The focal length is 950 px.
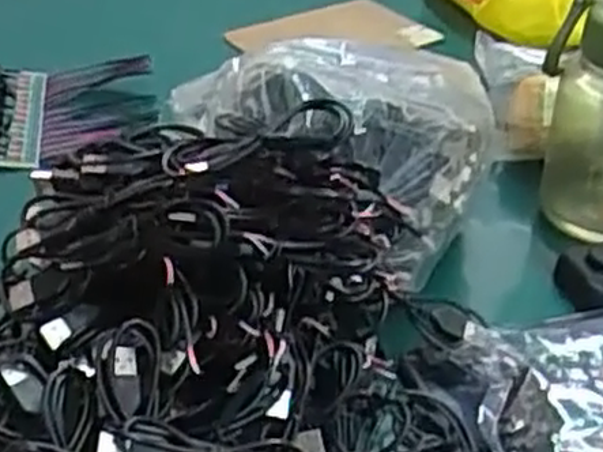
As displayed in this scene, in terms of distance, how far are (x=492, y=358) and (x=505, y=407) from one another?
3.3cm

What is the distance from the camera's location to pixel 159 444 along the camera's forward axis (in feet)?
1.271

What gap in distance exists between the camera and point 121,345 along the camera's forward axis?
415 mm

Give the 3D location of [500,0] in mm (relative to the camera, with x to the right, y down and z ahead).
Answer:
(178, -203, 861)

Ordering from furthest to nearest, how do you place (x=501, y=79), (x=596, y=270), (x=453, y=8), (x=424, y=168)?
(x=453, y=8) > (x=501, y=79) > (x=596, y=270) > (x=424, y=168)

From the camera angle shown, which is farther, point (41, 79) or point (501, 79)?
point (41, 79)

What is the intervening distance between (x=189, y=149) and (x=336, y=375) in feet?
0.420

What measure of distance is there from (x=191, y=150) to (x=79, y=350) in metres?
0.105

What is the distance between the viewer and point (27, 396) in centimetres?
41.6

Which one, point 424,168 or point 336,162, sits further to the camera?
point 424,168

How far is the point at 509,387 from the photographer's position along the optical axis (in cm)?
49.7

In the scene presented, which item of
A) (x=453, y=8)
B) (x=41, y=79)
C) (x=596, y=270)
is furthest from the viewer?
(x=453, y=8)

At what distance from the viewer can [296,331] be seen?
17.64 inches

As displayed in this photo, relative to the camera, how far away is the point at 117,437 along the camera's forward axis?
0.378 m

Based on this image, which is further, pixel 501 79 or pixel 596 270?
pixel 501 79

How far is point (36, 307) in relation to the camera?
17.14 inches

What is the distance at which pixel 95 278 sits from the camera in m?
0.429

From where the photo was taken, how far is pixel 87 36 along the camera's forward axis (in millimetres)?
1396

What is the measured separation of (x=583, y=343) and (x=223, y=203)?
215 mm

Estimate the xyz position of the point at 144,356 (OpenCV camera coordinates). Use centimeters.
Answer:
(-7.0, 5.8, 42.4)

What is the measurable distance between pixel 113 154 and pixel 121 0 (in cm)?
89.3

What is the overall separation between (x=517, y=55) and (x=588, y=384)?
0.954ft

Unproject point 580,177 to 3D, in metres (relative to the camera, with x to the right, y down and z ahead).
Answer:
(0.194, -0.034, 0.682)
